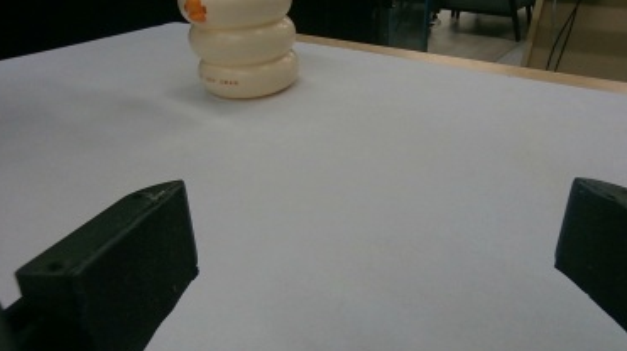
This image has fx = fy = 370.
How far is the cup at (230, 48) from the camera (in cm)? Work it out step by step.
Physical size ~ 9.2 cm
Endpoints: (191, 48), (291, 48)
Size in pixels = 291 - 191 = 100 px
Distance = focal length * physical size / size in pixels = 370 * 9.2 / 100 = 34.0 cm
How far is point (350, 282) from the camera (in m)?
0.17
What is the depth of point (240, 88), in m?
0.35
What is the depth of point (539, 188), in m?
0.23
